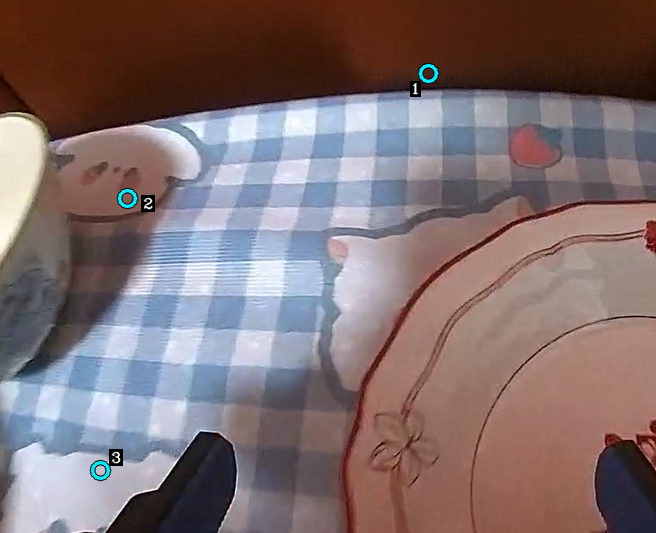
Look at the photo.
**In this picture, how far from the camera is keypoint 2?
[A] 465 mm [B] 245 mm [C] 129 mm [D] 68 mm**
B

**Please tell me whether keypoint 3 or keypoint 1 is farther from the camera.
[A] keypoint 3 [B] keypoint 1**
B

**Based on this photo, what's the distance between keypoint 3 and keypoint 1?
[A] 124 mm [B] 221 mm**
B

